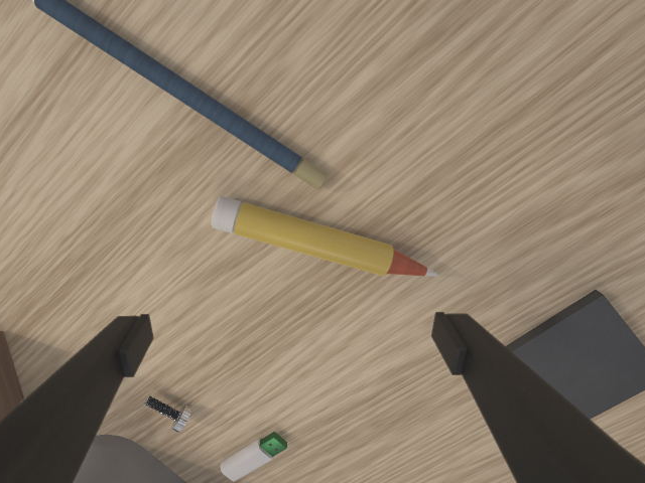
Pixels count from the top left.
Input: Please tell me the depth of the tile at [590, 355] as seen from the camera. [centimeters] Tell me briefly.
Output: Looking through the camera, the tile at [590, 355] is about 20.6 centimeters away.
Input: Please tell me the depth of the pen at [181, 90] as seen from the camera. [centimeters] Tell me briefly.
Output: Looking through the camera, the pen at [181, 90] is about 14.5 centimeters away.
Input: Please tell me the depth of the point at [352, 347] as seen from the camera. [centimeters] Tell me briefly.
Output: Looking through the camera, the point at [352, 347] is about 20.6 centimeters away.
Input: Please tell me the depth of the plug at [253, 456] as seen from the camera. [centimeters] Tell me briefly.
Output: Looking through the camera, the plug at [253, 456] is about 22.3 centimeters away.
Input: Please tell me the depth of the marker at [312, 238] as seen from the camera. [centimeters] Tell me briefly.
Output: Looking through the camera, the marker at [312, 238] is about 16.5 centimeters away.
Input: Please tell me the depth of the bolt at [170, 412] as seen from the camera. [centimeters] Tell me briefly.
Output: Looking through the camera, the bolt at [170, 412] is about 20.8 centimeters away.
